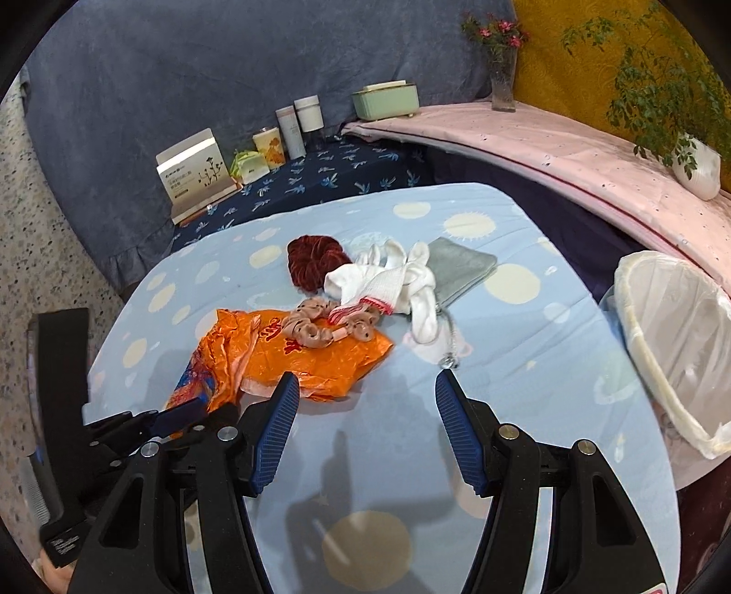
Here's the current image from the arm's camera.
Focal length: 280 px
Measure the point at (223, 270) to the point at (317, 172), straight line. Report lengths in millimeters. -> Straight line: 441 millimeters.
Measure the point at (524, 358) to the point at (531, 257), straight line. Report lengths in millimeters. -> Straight line: 124 millimeters.
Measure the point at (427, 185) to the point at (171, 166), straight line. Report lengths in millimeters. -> Straight line: 791 millimeters.
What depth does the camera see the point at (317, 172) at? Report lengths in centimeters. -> That's 67 centimeters.
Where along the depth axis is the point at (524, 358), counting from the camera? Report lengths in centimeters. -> Roughly 18 centimeters.
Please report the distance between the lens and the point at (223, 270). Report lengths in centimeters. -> Depth: 35 centimeters.
